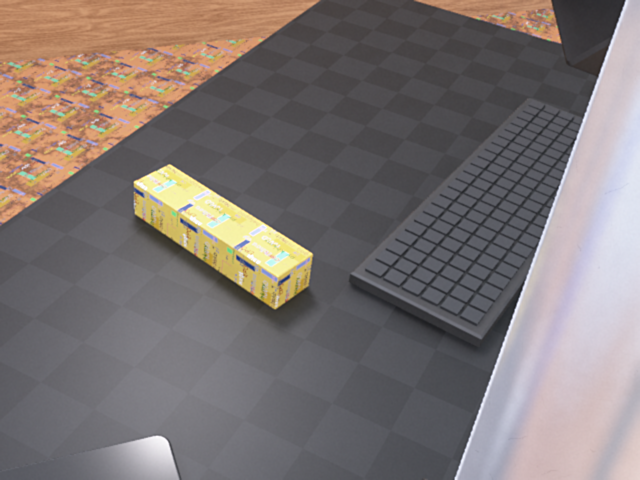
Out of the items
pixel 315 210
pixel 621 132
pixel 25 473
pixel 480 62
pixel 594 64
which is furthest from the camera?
pixel 480 62

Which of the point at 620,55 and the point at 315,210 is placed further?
the point at 315,210

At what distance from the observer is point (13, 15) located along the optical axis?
281.6 cm

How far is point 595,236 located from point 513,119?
76.6cm

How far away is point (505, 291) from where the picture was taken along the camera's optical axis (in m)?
0.753

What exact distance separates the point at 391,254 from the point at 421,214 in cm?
7.4

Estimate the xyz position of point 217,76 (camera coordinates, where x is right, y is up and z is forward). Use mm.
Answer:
(-126, 201, 1032)

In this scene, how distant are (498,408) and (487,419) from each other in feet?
0.034

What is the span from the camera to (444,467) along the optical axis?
61.2 cm

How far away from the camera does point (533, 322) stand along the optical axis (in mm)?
291

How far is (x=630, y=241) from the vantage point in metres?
0.254

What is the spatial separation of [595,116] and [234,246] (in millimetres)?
488

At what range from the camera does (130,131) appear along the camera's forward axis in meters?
2.647

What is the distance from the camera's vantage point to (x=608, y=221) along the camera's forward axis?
258 mm

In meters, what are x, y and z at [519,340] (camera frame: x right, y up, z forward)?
(0.071, -0.036, 0.300)

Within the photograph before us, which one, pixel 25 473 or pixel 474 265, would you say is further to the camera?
pixel 474 265

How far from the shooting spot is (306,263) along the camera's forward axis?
726 mm
